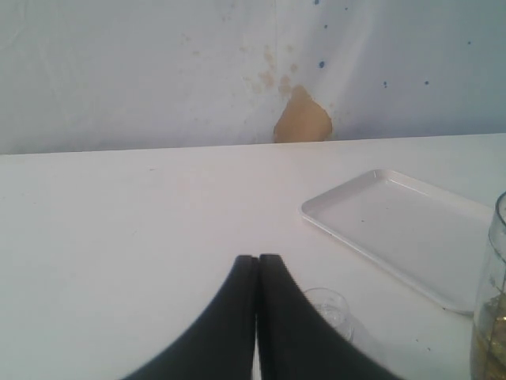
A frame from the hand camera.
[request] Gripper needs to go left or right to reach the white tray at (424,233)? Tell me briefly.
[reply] Pretty sure it's right.
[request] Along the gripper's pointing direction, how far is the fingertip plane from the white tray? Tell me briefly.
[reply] 29.6 cm or so.
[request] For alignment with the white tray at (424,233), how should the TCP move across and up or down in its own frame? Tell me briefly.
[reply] Move the gripper 19.6 cm right and 15.1 cm down.
